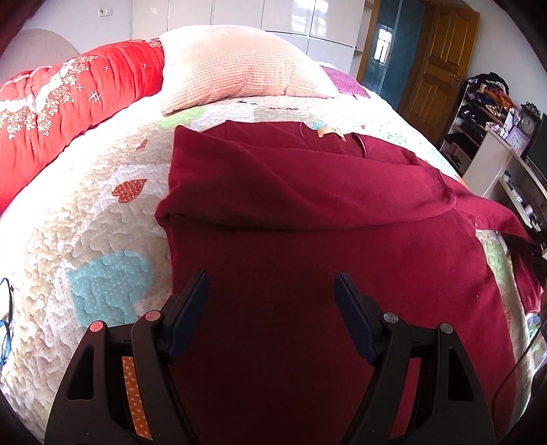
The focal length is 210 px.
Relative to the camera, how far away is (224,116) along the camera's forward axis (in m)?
0.314

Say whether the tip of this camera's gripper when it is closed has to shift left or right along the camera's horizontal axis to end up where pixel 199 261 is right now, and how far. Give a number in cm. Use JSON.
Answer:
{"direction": "left", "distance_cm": 5.0}

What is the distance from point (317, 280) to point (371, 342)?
0.261 ft

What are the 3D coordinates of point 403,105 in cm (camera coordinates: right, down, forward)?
(189.3, -168.4, 221.5)

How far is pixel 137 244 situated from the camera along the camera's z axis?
156mm

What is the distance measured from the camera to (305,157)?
216 millimetres

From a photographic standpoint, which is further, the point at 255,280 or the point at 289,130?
the point at 289,130

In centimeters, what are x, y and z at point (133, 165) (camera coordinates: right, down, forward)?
(-17.9, -7.6, 22.7)

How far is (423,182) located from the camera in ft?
0.755

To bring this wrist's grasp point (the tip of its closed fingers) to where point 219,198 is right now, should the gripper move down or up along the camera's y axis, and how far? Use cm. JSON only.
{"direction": "up", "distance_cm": 5.5}

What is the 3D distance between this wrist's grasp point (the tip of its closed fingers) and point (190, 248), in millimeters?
62

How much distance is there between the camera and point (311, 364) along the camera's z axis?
0.104 metres

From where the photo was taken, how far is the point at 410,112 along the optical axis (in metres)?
2.083

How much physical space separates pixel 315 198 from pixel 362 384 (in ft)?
0.484

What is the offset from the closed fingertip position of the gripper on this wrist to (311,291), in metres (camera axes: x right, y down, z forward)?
(0.028, 0.011, 0.006)

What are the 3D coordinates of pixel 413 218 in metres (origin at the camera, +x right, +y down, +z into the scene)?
(0.156, -0.007, 0.193)

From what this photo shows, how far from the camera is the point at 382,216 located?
17.9 cm

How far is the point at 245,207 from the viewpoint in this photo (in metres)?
0.162

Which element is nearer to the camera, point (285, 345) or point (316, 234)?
point (285, 345)

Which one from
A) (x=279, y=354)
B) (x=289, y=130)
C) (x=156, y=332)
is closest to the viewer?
(x=156, y=332)

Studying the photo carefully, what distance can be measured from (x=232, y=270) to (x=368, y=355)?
0.334 feet

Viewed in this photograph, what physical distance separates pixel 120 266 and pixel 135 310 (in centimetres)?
4.3

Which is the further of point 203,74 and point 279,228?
point 203,74

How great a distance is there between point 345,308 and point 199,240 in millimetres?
111

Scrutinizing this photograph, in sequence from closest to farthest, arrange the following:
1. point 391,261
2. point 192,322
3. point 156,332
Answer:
point 156,332 → point 192,322 → point 391,261

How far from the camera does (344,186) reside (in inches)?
7.59

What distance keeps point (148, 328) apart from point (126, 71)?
545 mm
